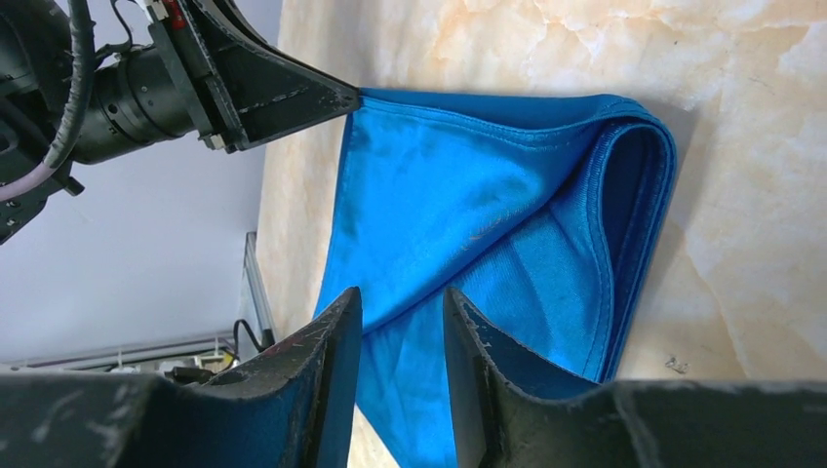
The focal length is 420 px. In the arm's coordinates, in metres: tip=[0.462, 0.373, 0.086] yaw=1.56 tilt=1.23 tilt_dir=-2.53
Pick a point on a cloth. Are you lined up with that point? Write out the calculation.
Cloth: pixel (503, 190)
Spot straight below the gripper: (517, 286)
Offset right in the image ≈ 0.003 m
Offset up in the image ≈ 0.040 m
Image right, in the arm's axes = (cos(yaw), sin(yaw)) = (cos(1.56), sin(1.56)) = (0.011, 1.000)
Image up, in the arm's axes = (-sin(yaw), cos(yaw)) = (-1.000, 0.011)
Move = offset right * image right + offset up * image up = 0.003 * (0.011, 1.000) + 0.040 * (-1.000, 0.011) = (-0.040, 0.003) m
New position = tip + move = (0.462, 0.373) + (-0.040, 0.003) = (0.422, 0.376) m
Distance to move = sqrt((-0.040)^2 + 0.003^2) = 0.040 m
Lined up (within 0.02 m)? 0.040 >= 0.02, so no
